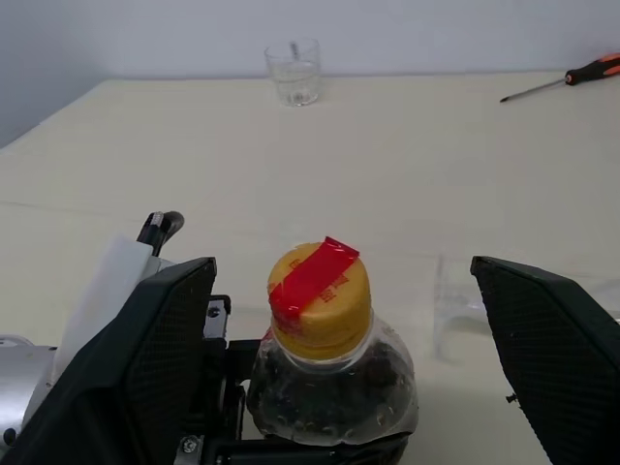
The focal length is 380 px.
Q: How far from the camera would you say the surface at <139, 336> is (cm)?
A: Approx. 6.3 cm
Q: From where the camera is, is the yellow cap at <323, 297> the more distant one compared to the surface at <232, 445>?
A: Nope
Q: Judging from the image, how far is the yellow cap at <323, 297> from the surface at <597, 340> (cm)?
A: Approx. 5.7 cm
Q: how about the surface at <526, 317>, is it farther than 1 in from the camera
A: Yep
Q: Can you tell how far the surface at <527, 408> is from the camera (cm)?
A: Approx. 8.0 cm
